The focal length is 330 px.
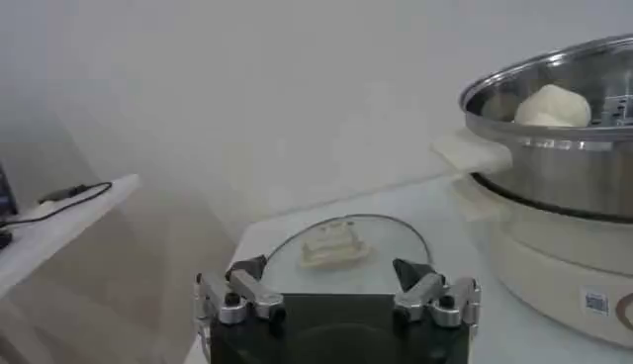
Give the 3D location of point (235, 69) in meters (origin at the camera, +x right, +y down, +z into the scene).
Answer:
(-0.154, -0.221, 0.638)

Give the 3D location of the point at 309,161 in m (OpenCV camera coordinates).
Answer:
(-0.011, -0.044, 0.704)

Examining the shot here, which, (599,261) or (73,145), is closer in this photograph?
(599,261)

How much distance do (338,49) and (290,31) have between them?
9.5 cm

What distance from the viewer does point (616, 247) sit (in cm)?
24.9

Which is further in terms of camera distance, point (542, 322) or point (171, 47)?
point (171, 47)

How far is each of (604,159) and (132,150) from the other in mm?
804

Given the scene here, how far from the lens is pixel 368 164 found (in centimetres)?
69.2

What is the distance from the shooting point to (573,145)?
230 millimetres

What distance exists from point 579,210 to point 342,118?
1.499 feet

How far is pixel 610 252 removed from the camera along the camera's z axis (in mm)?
255

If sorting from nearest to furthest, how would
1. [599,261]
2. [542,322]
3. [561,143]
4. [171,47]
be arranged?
1. [561,143]
2. [599,261]
3. [542,322]
4. [171,47]

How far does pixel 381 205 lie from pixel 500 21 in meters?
0.383

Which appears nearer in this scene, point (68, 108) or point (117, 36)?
point (117, 36)

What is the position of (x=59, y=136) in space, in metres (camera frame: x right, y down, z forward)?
(-0.582, -0.106, 0.740)

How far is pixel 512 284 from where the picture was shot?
0.364 m

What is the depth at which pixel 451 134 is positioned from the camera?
1.157 feet

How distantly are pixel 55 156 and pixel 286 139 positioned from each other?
55.8cm

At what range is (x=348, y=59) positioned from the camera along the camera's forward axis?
0.608m

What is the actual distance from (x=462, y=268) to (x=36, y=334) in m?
1.351

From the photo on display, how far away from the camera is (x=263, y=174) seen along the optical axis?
28.74 inches

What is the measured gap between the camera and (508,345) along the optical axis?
336 millimetres

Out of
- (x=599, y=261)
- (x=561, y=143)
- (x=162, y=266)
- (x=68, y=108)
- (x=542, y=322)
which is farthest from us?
(x=162, y=266)
